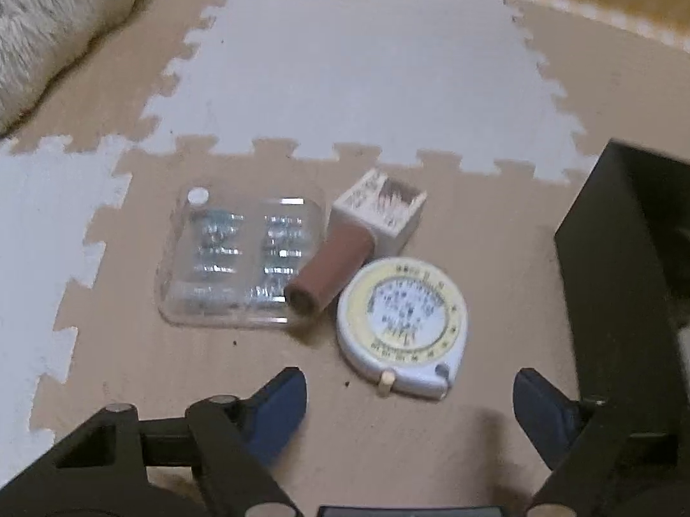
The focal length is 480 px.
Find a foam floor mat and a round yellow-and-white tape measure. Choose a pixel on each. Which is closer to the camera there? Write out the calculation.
Foam floor mat: at (387, 82), depth ≈ 30.5 cm
Round yellow-and-white tape measure: at (403, 326), depth ≈ 18.1 cm
Depths: 18.1 < 30.5
Closer: round yellow-and-white tape measure
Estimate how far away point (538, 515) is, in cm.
6.0
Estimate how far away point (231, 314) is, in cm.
18.7
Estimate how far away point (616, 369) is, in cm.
16.9
